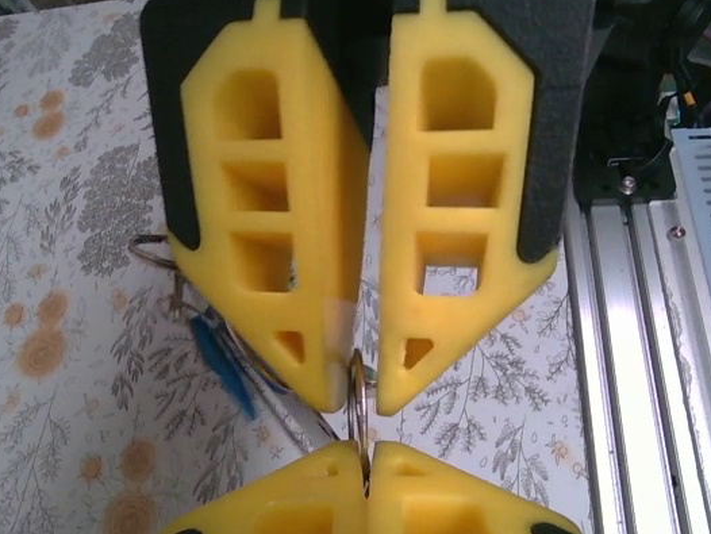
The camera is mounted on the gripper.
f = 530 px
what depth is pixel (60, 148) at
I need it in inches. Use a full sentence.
From where the picture was taken, pixel (60, 148) is about 22.4 inches away.
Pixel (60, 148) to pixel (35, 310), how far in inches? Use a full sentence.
distance from pixel (60, 148) to pixel (35, 310) is roughly 7.8 inches
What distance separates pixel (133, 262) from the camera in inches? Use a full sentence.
The camera sees pixel (133, 262) at a depth of 18.7 inches.
